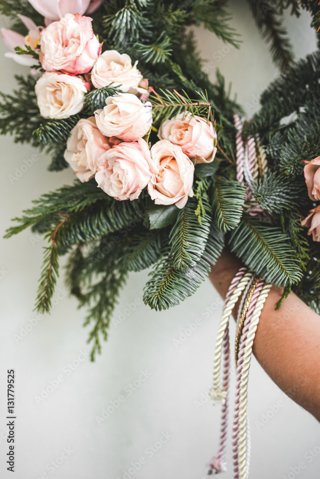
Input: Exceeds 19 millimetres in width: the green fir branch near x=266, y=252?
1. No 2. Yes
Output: 2.
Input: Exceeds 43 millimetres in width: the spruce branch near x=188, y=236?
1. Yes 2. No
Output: 2.
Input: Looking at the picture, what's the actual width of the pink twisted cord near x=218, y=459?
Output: 0.5 centimetres
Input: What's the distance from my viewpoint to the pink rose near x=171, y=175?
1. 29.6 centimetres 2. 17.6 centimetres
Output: 1.
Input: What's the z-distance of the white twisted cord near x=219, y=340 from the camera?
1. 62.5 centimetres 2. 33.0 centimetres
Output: 2.
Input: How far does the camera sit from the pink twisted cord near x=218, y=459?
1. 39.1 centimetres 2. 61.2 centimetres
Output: 1.
